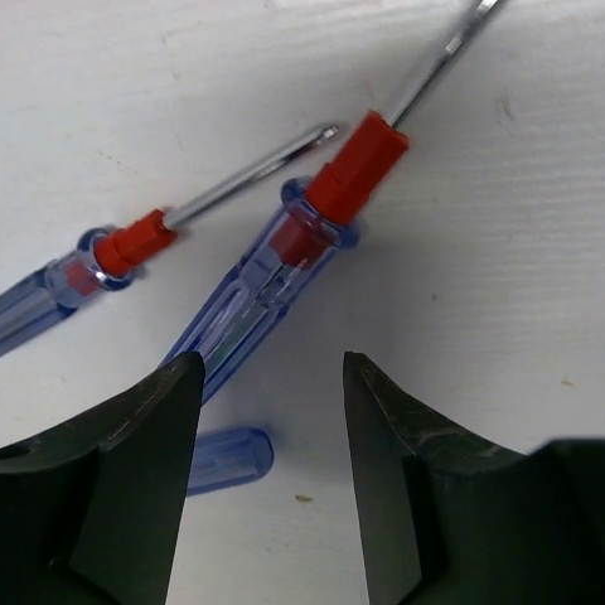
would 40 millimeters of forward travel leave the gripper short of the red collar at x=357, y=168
no

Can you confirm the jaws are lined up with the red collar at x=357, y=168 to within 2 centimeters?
no

